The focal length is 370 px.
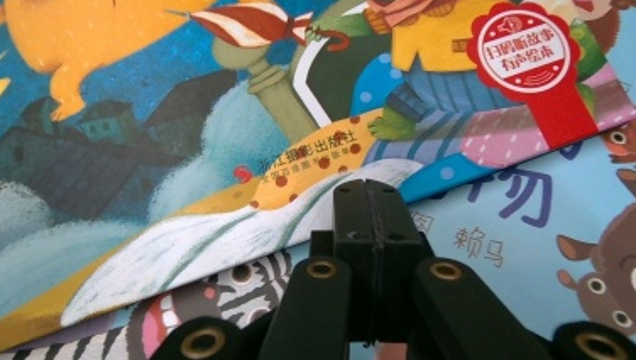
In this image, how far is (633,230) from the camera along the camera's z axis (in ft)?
0.341

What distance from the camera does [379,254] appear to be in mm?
67

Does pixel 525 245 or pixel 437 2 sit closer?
pixel 525 245

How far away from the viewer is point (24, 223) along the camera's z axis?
0.119 metres

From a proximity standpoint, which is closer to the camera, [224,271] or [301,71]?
[224,271]

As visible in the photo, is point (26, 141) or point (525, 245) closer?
point (525, 245)

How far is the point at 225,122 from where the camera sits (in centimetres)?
12.8

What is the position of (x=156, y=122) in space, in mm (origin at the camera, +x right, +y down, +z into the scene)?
(-56, -20, 129)

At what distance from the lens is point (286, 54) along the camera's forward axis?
134 millimetres

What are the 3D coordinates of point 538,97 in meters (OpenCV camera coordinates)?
(0.073, -0.028, 0.120)

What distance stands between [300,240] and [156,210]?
0.158ft

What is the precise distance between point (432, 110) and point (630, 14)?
3.81 inches

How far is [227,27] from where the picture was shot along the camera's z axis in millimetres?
139

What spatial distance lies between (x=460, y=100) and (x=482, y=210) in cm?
3.8

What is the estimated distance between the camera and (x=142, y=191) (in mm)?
121

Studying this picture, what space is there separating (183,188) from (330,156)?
0.049m

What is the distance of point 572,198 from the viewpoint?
4.33 inches

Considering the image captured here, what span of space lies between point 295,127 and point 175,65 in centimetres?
5.2

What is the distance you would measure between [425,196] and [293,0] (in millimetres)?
91

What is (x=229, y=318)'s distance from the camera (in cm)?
10.2

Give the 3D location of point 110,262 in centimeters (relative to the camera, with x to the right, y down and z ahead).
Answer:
(-6.3, 2.5, 11.2)
